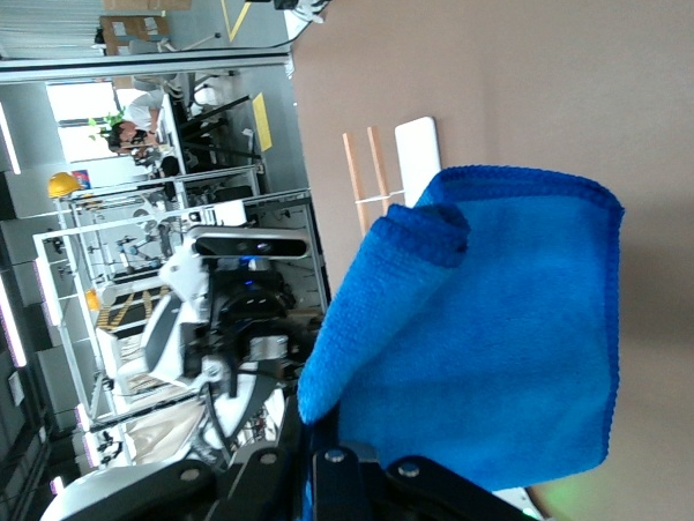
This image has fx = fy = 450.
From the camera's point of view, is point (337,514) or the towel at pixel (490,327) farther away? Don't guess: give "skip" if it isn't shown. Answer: towel at pixel (490,327)
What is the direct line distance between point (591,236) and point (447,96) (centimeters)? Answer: 62.8
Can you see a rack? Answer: yes
